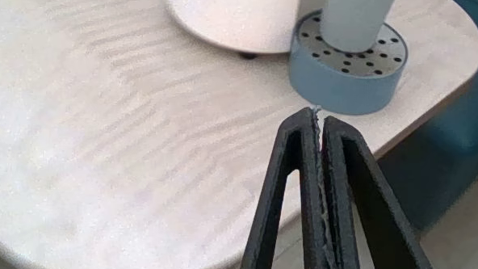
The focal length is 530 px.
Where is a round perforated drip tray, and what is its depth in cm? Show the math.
Location: (342, 80)
Edges: (290, 54), (400, 76)
Size in pixels = √((400 − 290)² + (76 − 54)²) = 112 px
Physical size ≈ 11.7 cm
Distance from the camera = focal length × physical size / size in pixels = 530 × 11.7 / 112 = 55.4 cm
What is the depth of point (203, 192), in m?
0.474
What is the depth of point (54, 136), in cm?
49.8
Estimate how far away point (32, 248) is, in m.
0.415
